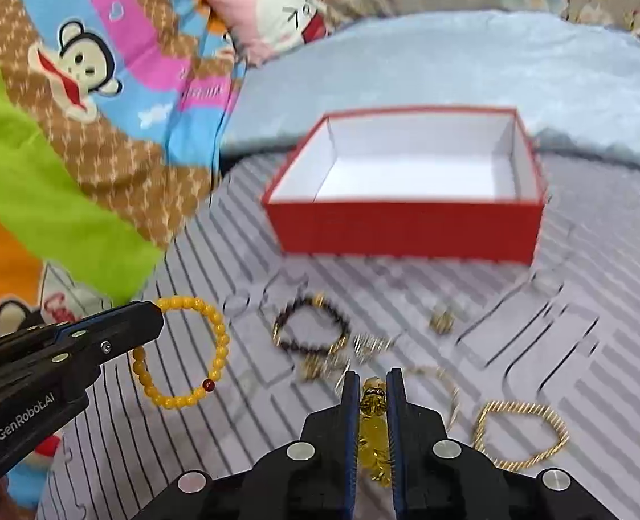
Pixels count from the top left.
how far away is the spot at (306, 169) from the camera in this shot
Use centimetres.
37.7 centimeters
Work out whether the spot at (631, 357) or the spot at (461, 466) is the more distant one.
the spot at (631, 357)
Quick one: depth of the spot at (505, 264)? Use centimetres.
26.1 centimeters
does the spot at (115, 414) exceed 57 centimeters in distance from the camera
nope
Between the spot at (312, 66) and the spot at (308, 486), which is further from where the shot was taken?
the spot at (312, 66)
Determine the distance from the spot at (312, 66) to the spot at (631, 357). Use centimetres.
76.6 centimeters
